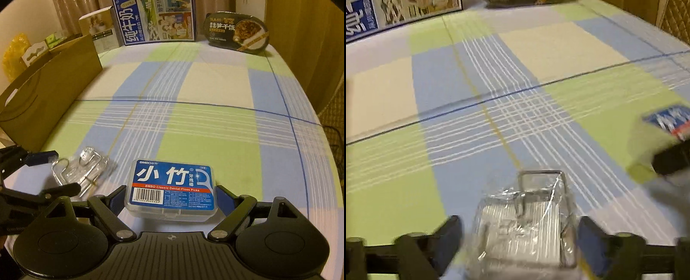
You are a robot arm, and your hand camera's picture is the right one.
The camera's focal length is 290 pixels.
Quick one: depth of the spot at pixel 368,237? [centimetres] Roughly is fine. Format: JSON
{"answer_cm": 19}
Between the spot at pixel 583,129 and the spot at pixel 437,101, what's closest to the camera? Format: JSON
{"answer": "spot at pixel 583,129"}
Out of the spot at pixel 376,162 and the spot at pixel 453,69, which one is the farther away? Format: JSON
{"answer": "spot at pixel 453,69"}
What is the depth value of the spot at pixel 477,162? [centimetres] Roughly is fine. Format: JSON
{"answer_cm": 25}
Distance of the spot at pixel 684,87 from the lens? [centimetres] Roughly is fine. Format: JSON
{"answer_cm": 33}
